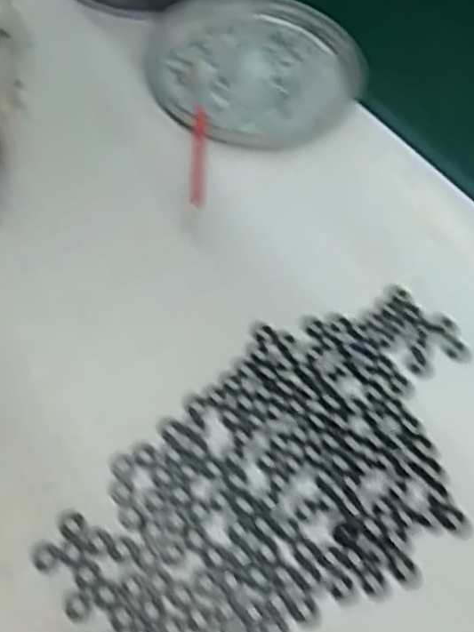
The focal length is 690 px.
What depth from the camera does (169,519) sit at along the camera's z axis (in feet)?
0.93

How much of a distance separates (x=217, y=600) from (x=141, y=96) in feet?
0.94

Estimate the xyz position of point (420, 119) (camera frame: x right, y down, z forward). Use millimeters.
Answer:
(216, -236, 847)

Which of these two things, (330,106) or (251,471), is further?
(330,106)

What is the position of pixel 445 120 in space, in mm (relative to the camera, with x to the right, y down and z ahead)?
(243, -233, 846)

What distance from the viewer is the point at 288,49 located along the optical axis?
0.45 m

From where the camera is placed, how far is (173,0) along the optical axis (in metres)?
0.44

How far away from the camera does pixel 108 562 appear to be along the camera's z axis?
0.888 ft

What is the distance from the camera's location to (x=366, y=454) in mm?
314

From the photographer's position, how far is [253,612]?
10.70 inches

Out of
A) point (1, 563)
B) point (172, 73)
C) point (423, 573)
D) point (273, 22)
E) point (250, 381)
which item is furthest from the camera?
point (273, 22)

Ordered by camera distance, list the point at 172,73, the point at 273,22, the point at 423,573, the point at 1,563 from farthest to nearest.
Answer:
1. the point at 273,22
2. the point at 172,73
3. the point at 423,573
4. the point at 1,563

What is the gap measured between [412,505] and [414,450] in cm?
2.5

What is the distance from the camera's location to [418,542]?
297mm

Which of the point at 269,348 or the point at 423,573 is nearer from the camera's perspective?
the point at 423,573

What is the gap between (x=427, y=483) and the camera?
31.2 cm

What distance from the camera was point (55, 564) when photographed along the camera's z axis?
26.7 cm

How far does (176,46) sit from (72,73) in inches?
2.77

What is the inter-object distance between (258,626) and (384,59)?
2.214 ft

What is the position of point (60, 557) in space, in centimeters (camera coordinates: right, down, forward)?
(-6.9, 9.4, 26.8)

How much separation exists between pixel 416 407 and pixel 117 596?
15.5cm

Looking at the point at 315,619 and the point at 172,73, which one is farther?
the point at 172,73

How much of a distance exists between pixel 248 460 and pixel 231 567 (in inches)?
1.75
